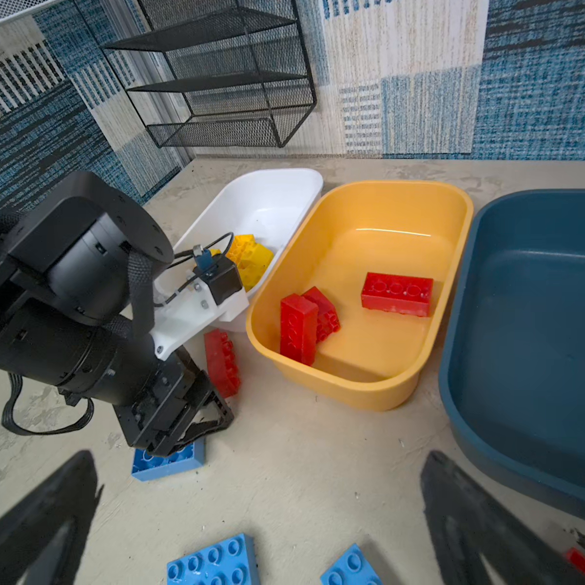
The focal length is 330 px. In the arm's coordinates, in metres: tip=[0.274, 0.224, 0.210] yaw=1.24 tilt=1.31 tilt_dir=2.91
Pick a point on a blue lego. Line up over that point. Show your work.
Blue lego: at (224, 563)
Going straight down, the gripper lands: below the picture
Gap right in the picture: about -0.088 m
Gap up in the picture: about 0.015 m
Picture right, in the arm's axes = (cos(yaw), sin(yaw)) = (cos(1.24), sin(1.24)) = (0.325, 0.946)
Picture up, in the arm's axes = (-sin(yaw), cos(yaw)) = (-0.946, 0.325)
Move = gap right * picture right + gap up * picture up = -0.088 * (0.325, 0.946) + 0.015 * (-0.946, 0.325) = (-0.043, -0.078) m
Goal = tip + move = (0.274, 0.224) + (-0.043, -0.078) = (0.231, 0.146) m
Length of the move = sqrt((-0.043)^2 + (-0.078)^2) = 0.089 m
Lined up to begin with (within 0.02 m)? 0.089 >= 0.02, so no
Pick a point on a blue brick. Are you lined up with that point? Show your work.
Blue brick: at (149, 468)
Going straight down, the gripper lands: below the picture
Gap right in the picture: about -0.171 m
Gap up in the picture: about 0.086 m
Picture right, in the arm's axes = (cos(yaw), sin(yaw)) = (cos(1.24), sin(1.24)) = (0.325, 0.946)
Picture up, in the arm's axes = (-sin(yaw), cos(yaw)) = (-0.946, 0.325)
Move = gap right * picture right + gap up * picture up = -0.171 * (0.325, 0.946) + 0.086 * (-0.946, 0.325) = (-0.137, -0.134) m
Goal = tip + move = (0.274, 0.224) + (-0.137, -0.134) = (0.137, 0.090) m
Length of the move = sqrt((-0.137)^2 + (-0.134)^2) = 0.192 m
Lined up (within 0.02 m)? 0.192 >= 0.02, so no
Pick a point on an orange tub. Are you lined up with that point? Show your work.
Orange tub: at (380, 226)
Going straight down, the gripper lands: below the picture
Gap right in the picture: about 0.102 m
Gap up in the picture: about 0.328 m
Picture right, in the arm's axes = (cos(yaw), sin(yaw)) = (cos(1.24), sin(1.24)) = (0.325, 0.946)
Picture up, in the arm's axes = (-sin(yaw), cos(yaw)) = (-0.946, 0.325)
Move = gap right * picture right + gap up * picture up = 0.102 * (0.325, 0.946) + 0.328 * (-0.946, 0.325) = (-0.277, 0.203) m
Goal = tip + move = (0.274, 0.224) + (-0.277, 0.203) = (-0.003, 0.427) m
Length of the move = sqrt((-0.277)^2 + 0.203^2) = 0.343 m
Lined up (within 0.02 m)? 0.343 >= 0.02, so no
